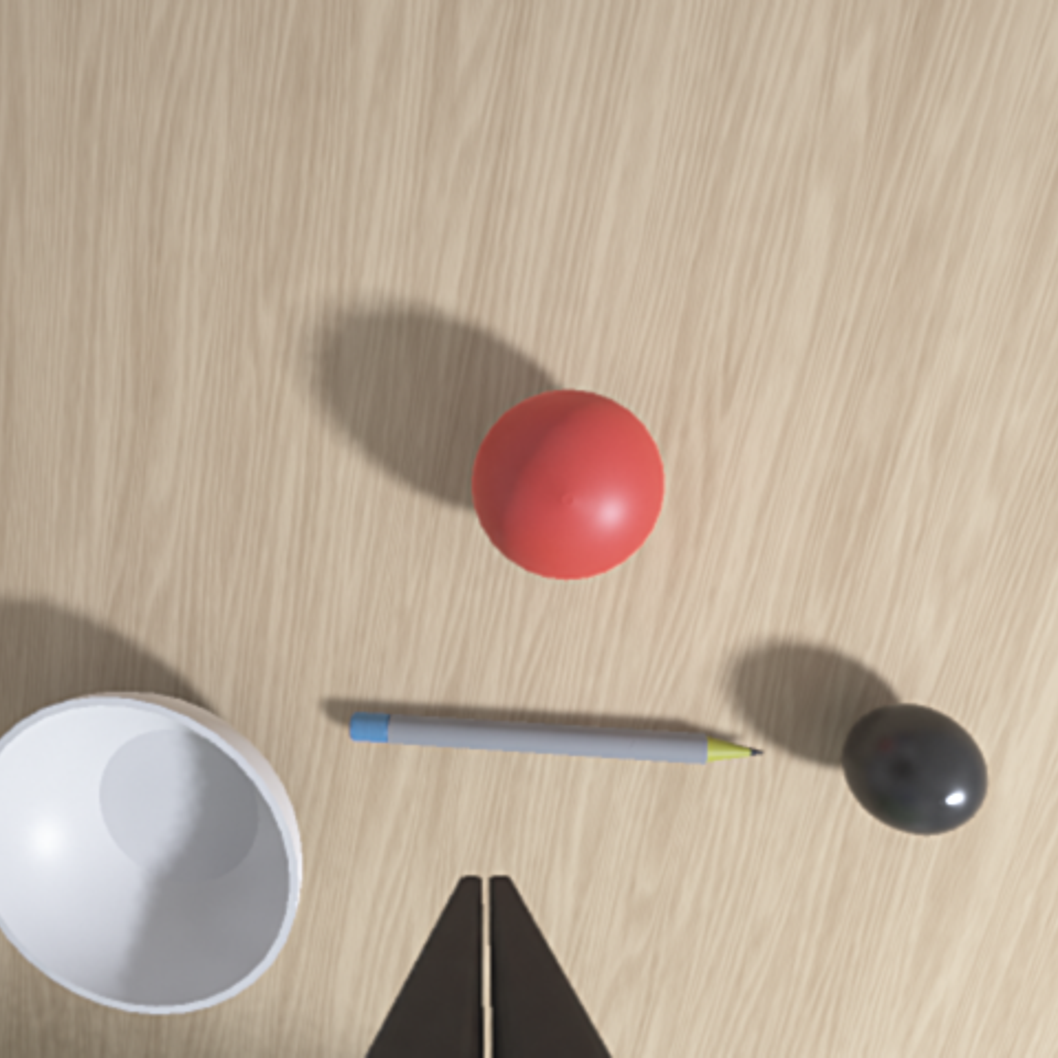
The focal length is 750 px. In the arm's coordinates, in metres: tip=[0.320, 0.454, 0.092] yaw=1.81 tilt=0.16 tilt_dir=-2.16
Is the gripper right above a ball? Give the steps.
Ball: at (567, 483)
Where the gripper would land: (524, 628)
Gap right in the picture ~ 0.013 m
Gap up in the picture ~ 0.059 m
Picture right, in the arm's axes = (cos(yaw), sin(yaw)) = (cos(1.81), sin(1.81)) = (-0.237, 0.972)
Picture up, in the arm's axes = (-sin(yaw), cos(yaw)) = (-0.972, -0.237)
Move = gap right * picture right + gap up * picture up = 0.013 * (-0.237, 0.972) + 0.059 * (-0.972, -0.237) = (-0.060, -0.001) m
New position = tip + move = (0.320, 0.454) + (-0.060, -0.001) = (0.260, 0.453) m
Distance to move = sqrt((-0.060)**2 + (-0.001)**2) = 0.060 m
Lined up (within 0.02 m)? 0.060 >= 0.02, so no
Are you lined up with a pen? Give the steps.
Pen: at (545, 739)
Where the gripper would land: (524, 628)
Gap right in the picture ~ 0.007 m
Gap up in the picture ~ -0.037 m
Picture right, in the arm's axes = (cos(yaw), sin(yaw)) = (cos(1.81), sin(1.81)) = (-0.237, 0.972)
Picture up, in the arm's axes = (-sin(yaw), cos(yaw)) = (-0.972, -0.237)
Move = gap right * picture right + gap up * picture up = 0.007 * (-0.237, 0.972) + (-0.037) * (-0.972, -0.237) = (0.034, 0.016) m
New position = tip + move = (0.320, 0.454) + (0.034, 0.016) = (0.354, 0.470) m
Distance to move = sqrt(0.034**2 + 0.016**2) = 0.038 m
Lined up (within 0.02 m)? 0.038 >= 0.02, so no
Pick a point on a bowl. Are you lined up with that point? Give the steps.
Bowl: at (135, 851)
Where the gripper would land: (524, 628)
Gap right in the picture ~ -0.154 m
Gap up in the picture ~ -0.094 m
Picture right, in the arm's axes = (cos(yaw), sin(yaw)) = (cos(1.81), sin(1.81)) = (-0.237, 0.972)
Picture up, in the arm's axes = (-sin(yaw), cos(yaw)) = (-0.972, -0.237)
Move = gap right * picture right + gap up * picture up = -0.154 * (-0.237, 0.972) + (-0.094) * (-0.972, -0.237) = (0.128, -0.127) m
New position = tip + move = (0.320, 0.454) + (0.128, -0.127) = (0.448, 0.327) m
Distance to move = sqrt(0.128**2 + (-0.127)**2) = 0.180 m
Lined up (within 0.02 m)? 0.180 >= 0.02, so no
